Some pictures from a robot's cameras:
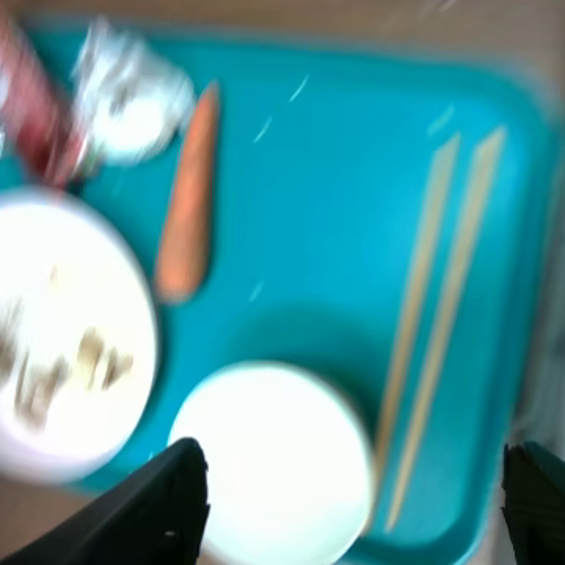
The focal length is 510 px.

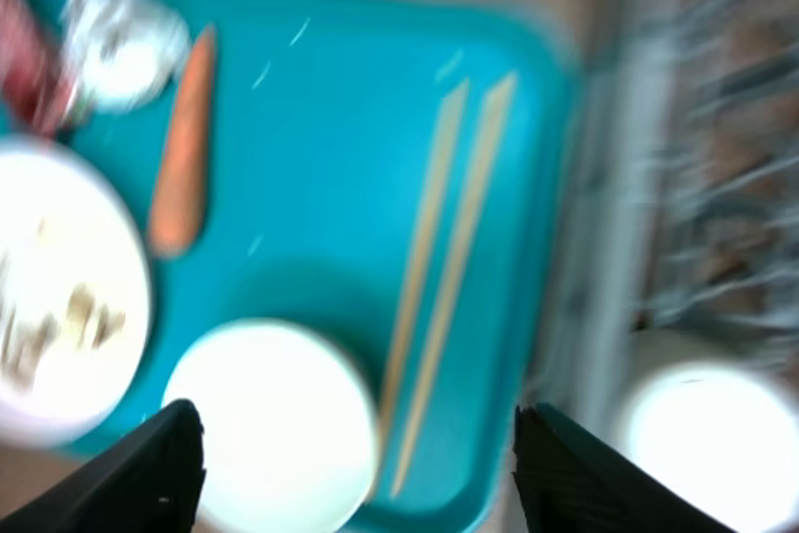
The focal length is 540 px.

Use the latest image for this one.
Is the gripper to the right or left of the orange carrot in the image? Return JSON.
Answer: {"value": "right"}
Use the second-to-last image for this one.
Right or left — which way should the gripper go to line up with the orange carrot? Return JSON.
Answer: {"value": "left"}
